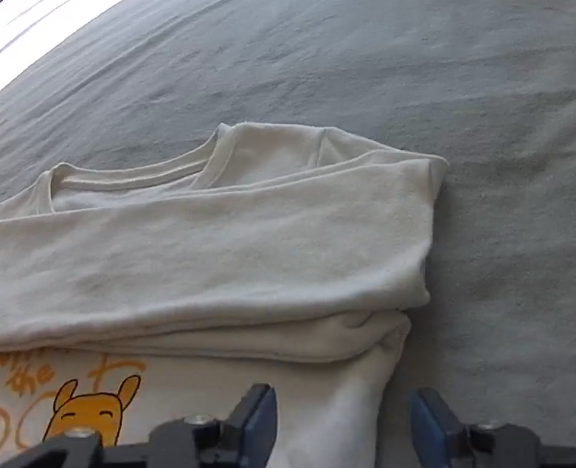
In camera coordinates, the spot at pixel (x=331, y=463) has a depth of 17 centimetres.
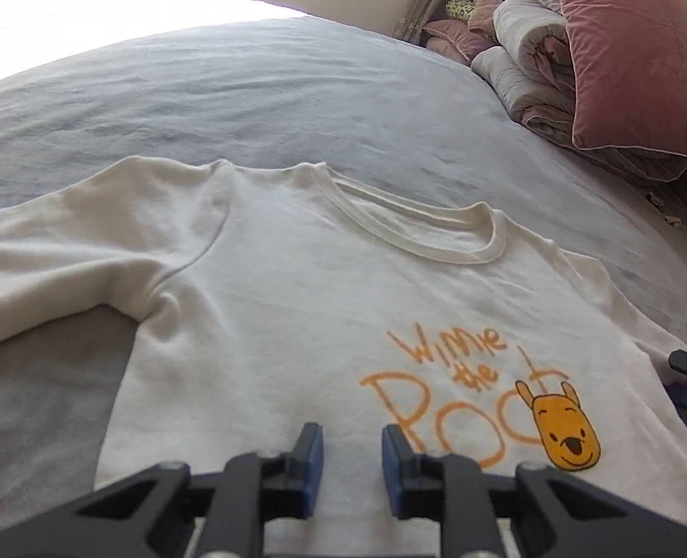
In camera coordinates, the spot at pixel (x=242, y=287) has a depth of 21 centimetres.
